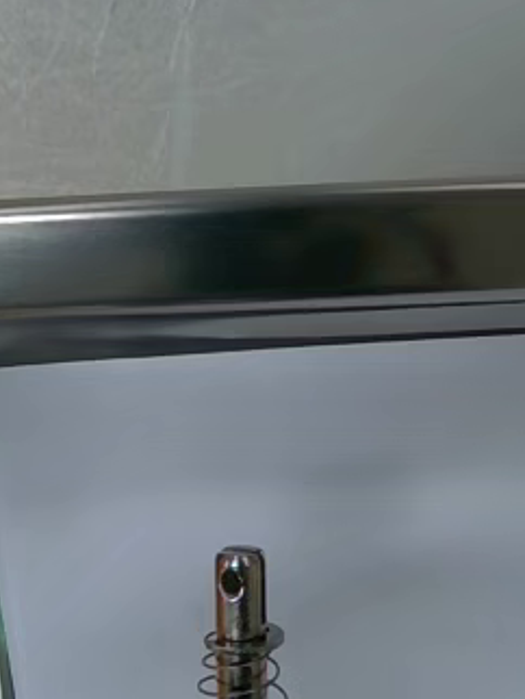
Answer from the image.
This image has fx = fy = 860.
Depth of the surface at (504, 252) from the viewer?
0.094 metres
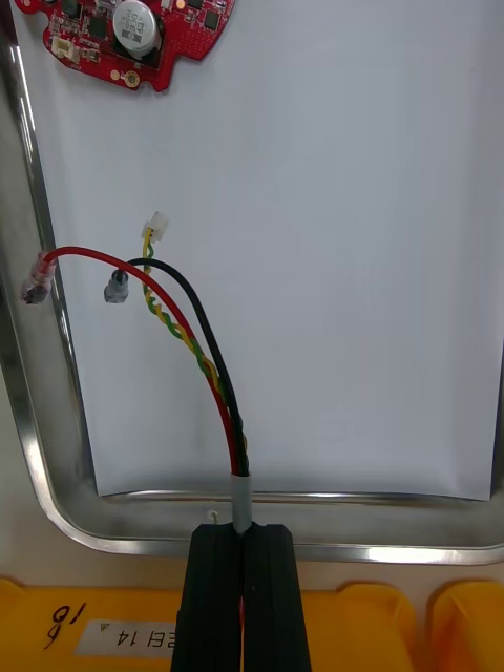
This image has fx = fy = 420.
Depth of the surface at (179, 582) from the viewer?
0.264 metres
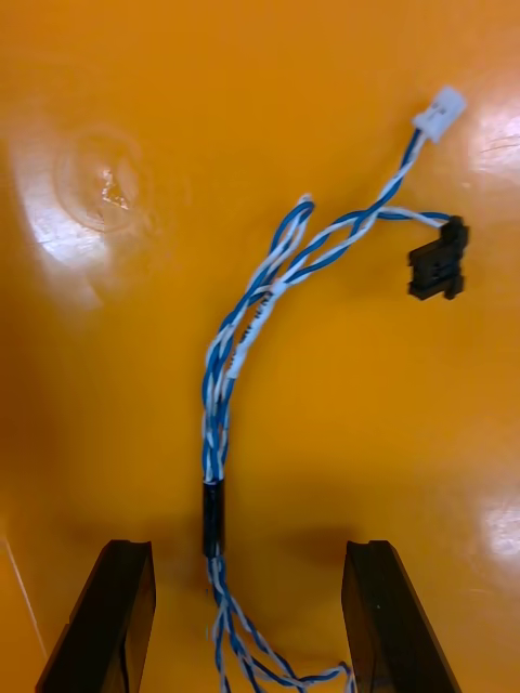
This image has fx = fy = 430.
Depth of the surface at (199, 148) from the viewer?
0.085 metres
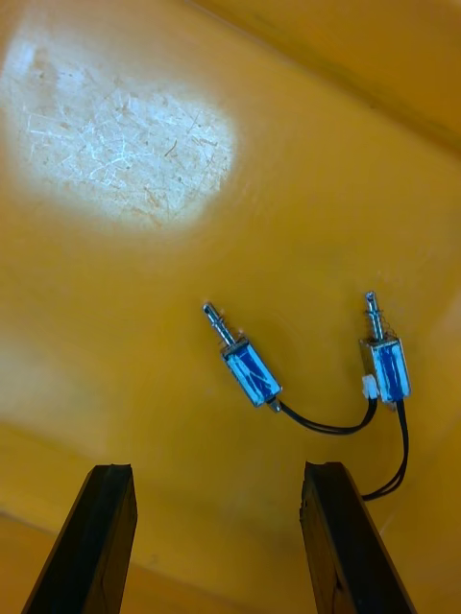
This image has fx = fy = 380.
Depth of the surface at (69, 249) from the viewer?
0.176 metres
